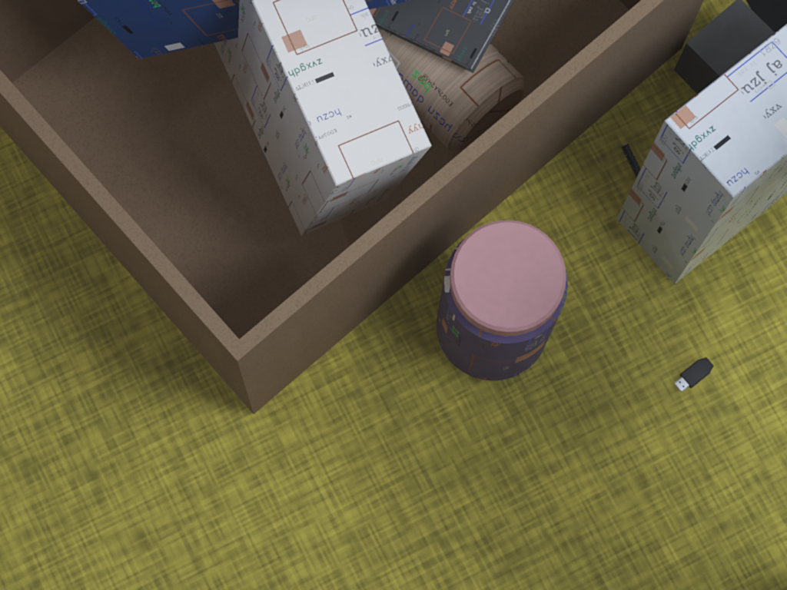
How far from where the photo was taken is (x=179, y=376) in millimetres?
1209

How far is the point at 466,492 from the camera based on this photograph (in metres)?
1.194

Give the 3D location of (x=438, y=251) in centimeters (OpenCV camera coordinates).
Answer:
(3.1, -3.0, 121.9)

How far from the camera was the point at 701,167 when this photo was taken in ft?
3.439

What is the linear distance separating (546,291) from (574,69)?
0.136 metres

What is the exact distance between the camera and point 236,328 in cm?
121.5

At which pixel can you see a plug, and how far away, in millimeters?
(694, 374), 1211 millimeters

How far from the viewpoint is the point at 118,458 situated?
1.194 metres

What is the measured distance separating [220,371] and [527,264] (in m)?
0.228

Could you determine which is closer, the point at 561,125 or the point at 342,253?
the point at 342,253

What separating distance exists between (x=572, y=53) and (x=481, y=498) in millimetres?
324

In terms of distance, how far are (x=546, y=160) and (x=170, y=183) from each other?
261 mm

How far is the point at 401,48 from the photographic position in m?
1.199

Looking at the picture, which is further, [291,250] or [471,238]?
[291,250]

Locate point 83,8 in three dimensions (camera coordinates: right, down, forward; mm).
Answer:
(-215, -199, 1244)

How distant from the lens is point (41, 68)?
4.128ft

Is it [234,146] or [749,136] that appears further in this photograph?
[234,146]

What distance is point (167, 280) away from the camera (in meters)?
1.050
